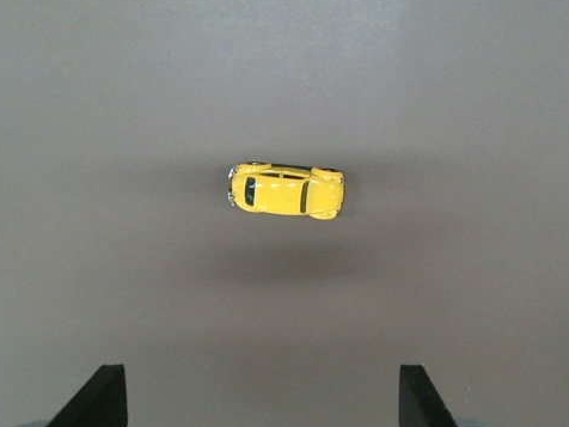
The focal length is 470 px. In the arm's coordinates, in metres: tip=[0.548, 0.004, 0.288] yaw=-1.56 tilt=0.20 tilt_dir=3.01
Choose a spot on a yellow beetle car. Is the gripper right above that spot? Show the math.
Yellow beetle car: at (262, 187)
Where the gripper would land: (290, 186)
Error right in the picture: about -0.025 m
Error up in the picture: about -0.002 m
Picture right, in the arm's axes = (cos(yaw), sin(yaw)) = (cos(-1.56), sin(-1.56)) = (0.011, -1.000)
Picture up, in the arm's axes = (-sin(yaw), cos(yaw)) = (1.000, 0.011)
Move = error right * picture right + error up * picture up = -0.025 * (0.011, -1.000) + (-0.002) * (1.000, 0.011) = (-0.002, 0.025) m
Goal = tip + move = (0.548, 0.004) + (-0.002, 0.025) = (0.546, 0.029) m
Distance to move = sqrt((-0.002)^2 + 0.025^2) = 0.025 m
Lined up (within 0.02 m)? 0.025 >= 0.02, so no
